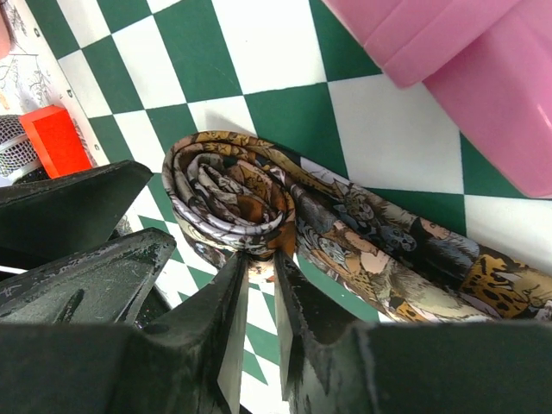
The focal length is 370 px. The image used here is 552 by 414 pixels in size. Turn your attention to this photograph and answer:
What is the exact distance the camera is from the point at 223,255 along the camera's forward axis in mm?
140

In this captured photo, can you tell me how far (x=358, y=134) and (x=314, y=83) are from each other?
22 millimetres

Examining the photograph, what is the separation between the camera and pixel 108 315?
0.141 m

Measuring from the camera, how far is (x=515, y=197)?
10.0cm

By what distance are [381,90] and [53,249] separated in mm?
159

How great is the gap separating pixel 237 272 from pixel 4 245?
11.7 centimetres

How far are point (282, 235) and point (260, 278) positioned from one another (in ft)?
0.079

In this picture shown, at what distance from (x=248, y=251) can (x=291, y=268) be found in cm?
2.3

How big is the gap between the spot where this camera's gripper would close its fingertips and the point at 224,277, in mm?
41

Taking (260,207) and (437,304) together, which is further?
(260,207)

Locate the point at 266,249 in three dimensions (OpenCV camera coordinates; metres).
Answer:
(-0.003, 0.015, 0.135)

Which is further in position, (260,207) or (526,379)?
(260,207)

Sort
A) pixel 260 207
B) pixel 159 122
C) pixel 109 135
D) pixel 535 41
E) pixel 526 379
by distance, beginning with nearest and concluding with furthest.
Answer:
pixel 526 379 → pixel 535 41 → pixel 260 207 → pixel 159 122 → pixel 109 135

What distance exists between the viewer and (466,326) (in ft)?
0.110

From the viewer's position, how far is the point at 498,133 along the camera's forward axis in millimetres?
72

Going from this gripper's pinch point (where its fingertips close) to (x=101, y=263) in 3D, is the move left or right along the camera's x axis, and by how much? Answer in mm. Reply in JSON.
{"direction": "left", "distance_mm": 54}

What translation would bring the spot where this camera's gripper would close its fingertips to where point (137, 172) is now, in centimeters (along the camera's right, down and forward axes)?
(-5.7, -3.6, 1.7)

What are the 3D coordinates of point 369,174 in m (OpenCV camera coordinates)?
(0.031, -0.011, 0.125)

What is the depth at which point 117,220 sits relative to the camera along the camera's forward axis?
0.583 ft

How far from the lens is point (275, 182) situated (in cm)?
14.0

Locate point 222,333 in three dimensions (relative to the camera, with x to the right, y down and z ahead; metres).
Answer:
(-0.011, 0.025, 0.074)

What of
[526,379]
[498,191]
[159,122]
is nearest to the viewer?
[526,379]

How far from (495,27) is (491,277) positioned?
75mm

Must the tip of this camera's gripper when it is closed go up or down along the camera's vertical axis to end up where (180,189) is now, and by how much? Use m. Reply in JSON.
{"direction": "up", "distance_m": 0.026}

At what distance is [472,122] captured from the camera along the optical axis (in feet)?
0.243

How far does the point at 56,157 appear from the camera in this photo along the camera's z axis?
260 millimetres

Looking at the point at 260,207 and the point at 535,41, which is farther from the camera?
the point at 260,207
